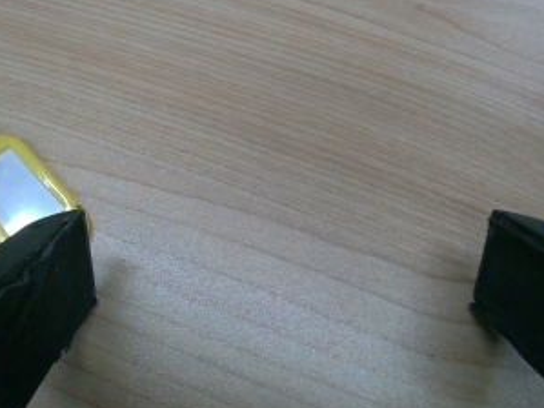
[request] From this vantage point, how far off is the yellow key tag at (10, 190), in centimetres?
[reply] 10.3
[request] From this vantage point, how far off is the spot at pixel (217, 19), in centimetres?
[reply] 13.8
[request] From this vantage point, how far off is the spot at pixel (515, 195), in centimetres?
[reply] 11.5
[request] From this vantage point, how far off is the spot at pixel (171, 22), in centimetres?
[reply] 13.6
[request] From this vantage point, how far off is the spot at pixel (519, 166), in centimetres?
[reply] 11.9
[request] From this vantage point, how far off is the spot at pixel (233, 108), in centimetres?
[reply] 12.1
